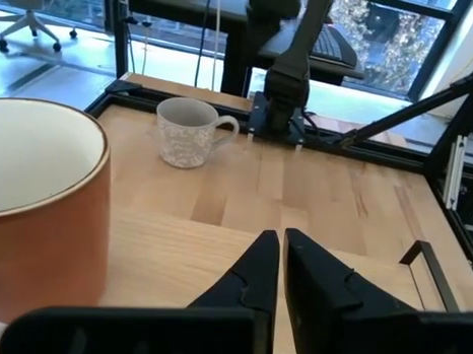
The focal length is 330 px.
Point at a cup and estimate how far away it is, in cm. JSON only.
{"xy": [187, 132], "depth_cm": 54.3}
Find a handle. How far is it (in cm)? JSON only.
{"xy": [229, 137], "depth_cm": 68.3}
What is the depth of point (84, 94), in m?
2.385
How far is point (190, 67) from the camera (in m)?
2.813
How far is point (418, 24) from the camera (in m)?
3.263
